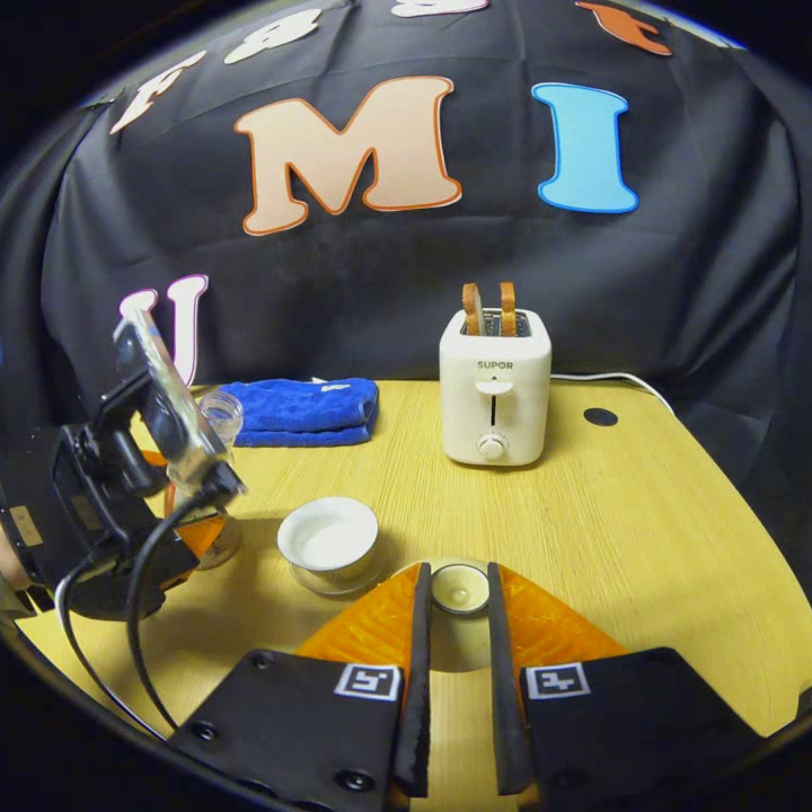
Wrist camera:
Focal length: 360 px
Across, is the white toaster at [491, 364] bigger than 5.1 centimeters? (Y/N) Y.
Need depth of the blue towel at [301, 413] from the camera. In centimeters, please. 52.6 centimeters.
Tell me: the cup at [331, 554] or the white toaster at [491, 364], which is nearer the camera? The cup.
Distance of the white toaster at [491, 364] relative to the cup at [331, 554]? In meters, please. 0.263 meters.
